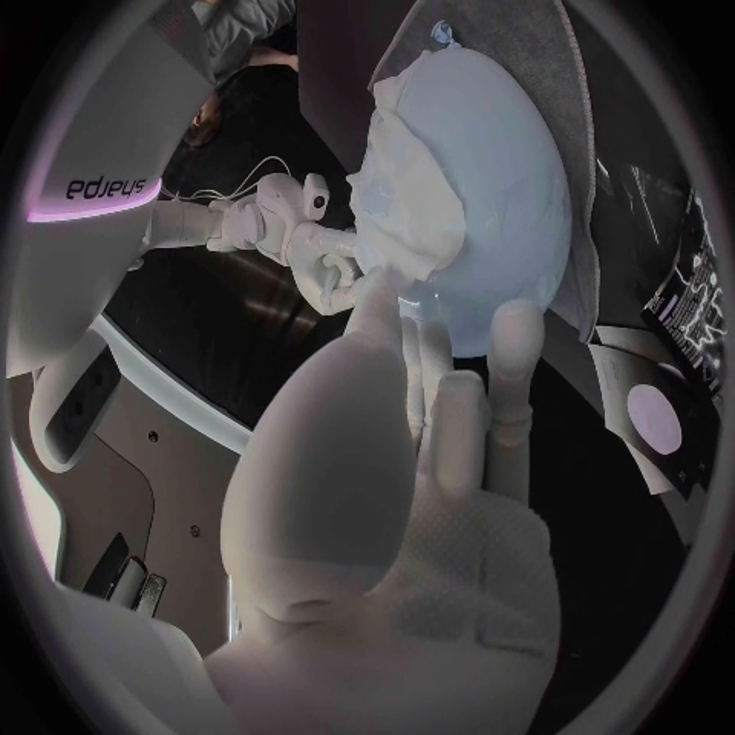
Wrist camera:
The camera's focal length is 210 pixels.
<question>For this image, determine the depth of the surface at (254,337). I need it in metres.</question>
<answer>1.265 m</answer>
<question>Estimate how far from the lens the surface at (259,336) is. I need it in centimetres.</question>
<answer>127.2 cm</answer>
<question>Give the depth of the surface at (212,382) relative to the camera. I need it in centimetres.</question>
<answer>131.7 cm</answer>
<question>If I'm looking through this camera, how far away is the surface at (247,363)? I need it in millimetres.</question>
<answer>1342 mm</answer>
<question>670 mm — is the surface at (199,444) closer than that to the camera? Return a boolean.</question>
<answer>false</answer>
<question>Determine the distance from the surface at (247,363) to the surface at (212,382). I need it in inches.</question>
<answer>13.8 in</answer>
